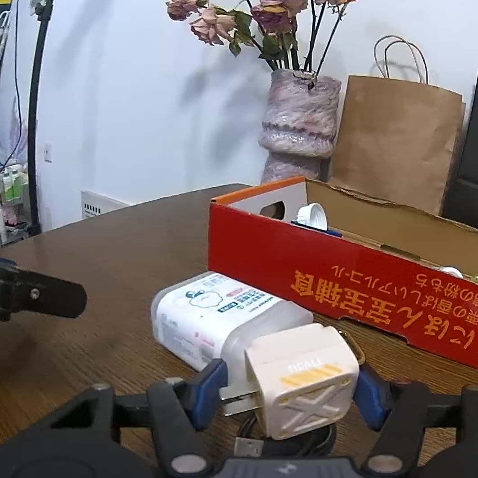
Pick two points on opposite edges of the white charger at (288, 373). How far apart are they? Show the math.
Real span: about 4.2 cm
Endpoints: (278, 332), (303, 433)
Span in the image = sqrt((303 - 278)^2 + (433 - 332)^2) = 104 px
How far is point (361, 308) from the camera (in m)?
0.262
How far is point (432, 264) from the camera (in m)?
0.440
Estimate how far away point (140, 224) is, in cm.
40.9
